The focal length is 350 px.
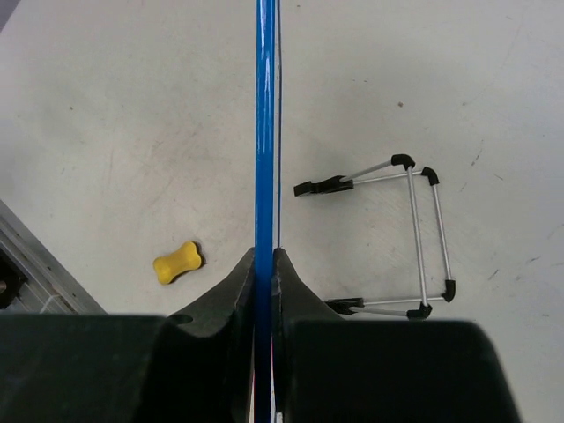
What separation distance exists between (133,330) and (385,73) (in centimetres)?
47.9

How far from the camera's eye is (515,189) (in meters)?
0.39

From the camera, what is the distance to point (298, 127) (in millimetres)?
470

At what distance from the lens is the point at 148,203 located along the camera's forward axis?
52.0 centimetres

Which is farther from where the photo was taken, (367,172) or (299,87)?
(299,87)

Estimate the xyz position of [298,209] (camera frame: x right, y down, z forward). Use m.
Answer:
(0.021, -0.010, 0.457)

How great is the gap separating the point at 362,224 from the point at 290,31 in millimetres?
293

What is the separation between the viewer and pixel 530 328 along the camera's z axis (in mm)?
372

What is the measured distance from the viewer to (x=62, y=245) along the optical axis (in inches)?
21.91

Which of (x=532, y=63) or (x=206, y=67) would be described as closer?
(x=532, y=63)

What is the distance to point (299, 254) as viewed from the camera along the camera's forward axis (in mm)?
450

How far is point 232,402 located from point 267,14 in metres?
0.11

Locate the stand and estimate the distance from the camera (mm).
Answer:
(418, 238), 412 mm

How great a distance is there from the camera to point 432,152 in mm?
420

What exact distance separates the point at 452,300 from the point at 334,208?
17.5 centimetres

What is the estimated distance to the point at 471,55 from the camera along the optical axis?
419 mm

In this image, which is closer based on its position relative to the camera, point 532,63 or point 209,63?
point 532,63

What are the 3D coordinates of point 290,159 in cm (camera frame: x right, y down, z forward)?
(1.1, -7.8, 46.8)
